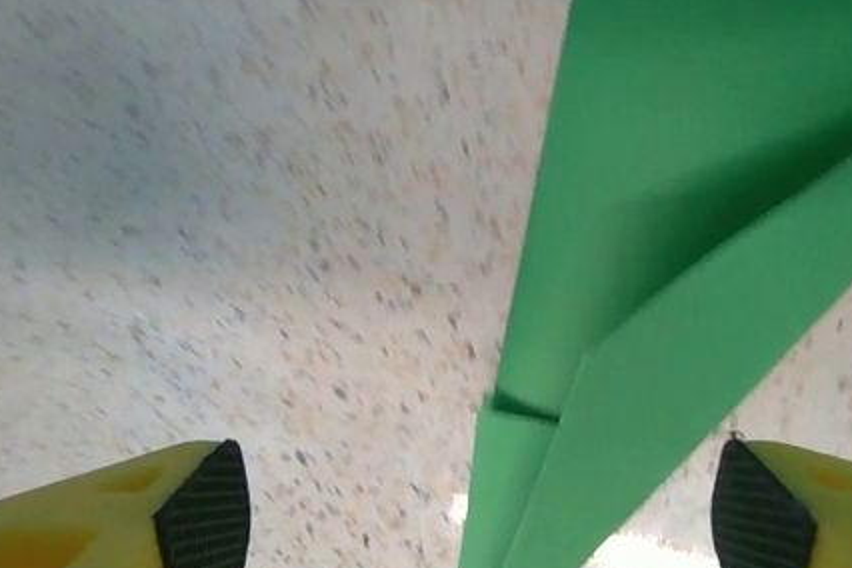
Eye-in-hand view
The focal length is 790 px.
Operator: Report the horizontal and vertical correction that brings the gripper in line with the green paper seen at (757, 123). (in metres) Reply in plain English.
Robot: 0.053 meters right and 0.018 meters up should do it.
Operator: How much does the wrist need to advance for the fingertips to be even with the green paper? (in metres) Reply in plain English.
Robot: Close to 0.072 meters.
